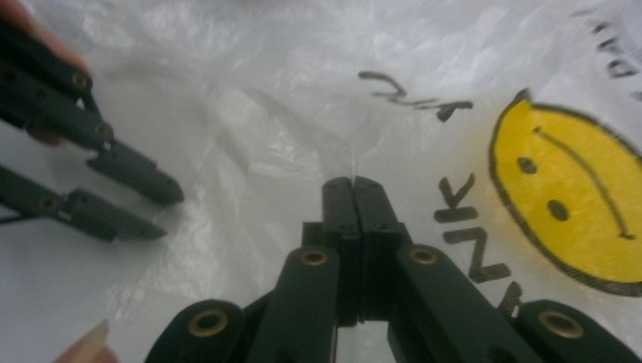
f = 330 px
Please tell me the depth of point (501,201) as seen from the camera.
That's 18.8 cm.
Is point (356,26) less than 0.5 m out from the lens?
Yes.
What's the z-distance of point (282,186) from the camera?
Its depth is about 18.9 cm.
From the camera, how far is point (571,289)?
Depth: 16.7 cm.
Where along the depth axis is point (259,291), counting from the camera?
Estimated at 16.1 cm.
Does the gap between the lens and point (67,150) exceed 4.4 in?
Yes.
